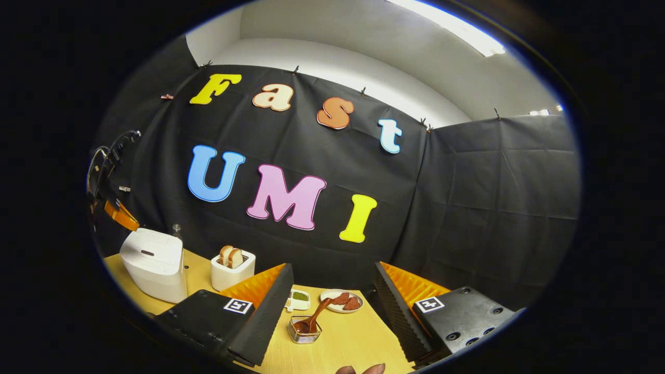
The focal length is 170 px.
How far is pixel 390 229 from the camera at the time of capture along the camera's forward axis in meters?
0.977

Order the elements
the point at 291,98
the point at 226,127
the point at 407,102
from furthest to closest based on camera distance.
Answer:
the point at 407,102, the point at 291,98, the point at 226,127

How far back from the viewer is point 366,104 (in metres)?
1.015

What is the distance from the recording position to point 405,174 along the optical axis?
1.038 metres

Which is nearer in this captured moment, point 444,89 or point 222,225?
point 222,225

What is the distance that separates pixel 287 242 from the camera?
32.07 inches

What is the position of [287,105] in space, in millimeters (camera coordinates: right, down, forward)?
(-275, -582, 857)

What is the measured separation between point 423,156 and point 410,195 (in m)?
0.385

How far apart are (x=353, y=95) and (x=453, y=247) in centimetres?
126.0

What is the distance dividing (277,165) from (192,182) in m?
0.500

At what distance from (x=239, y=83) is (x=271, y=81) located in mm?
220

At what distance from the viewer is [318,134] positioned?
89.1 cm

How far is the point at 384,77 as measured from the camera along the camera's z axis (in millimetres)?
1253

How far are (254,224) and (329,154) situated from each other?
1.922ft

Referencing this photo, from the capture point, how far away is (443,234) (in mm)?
770

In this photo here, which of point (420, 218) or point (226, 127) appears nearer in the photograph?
point (226, 127)

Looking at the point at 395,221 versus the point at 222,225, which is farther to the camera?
the point at 395,221

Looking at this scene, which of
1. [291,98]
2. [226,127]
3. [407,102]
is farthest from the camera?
[407,102]

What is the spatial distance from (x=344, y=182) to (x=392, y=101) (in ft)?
3.290

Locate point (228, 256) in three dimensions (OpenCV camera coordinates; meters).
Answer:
(-0.369, 0.263, 0.466)

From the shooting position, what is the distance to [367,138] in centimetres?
98.2

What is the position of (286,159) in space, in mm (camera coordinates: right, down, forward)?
(-243, -185, 834)

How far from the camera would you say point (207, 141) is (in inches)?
26.93
